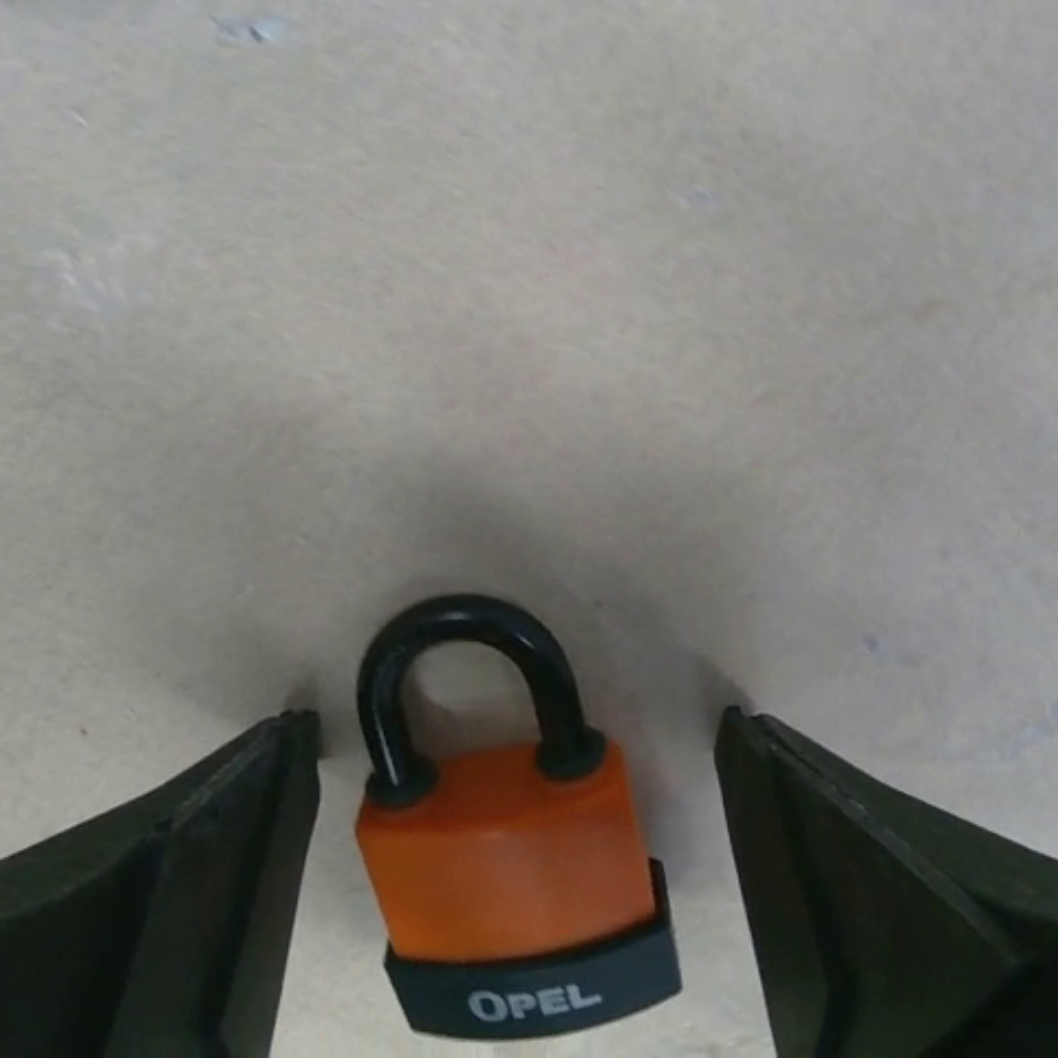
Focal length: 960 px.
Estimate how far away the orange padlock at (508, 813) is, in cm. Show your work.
Actual size ≈ 3.9 cm
Edges: (361, 846), (626, 787)
Size in pixels = √((626 - 361)² + (846 - 787)²) = 271 px
Distance from the camera = focal length · actual size / size in pixels = 960 · 3.9 / 271 = 13.8 cm
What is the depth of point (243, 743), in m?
0.120
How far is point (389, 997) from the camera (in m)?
0.184
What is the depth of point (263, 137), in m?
0.112
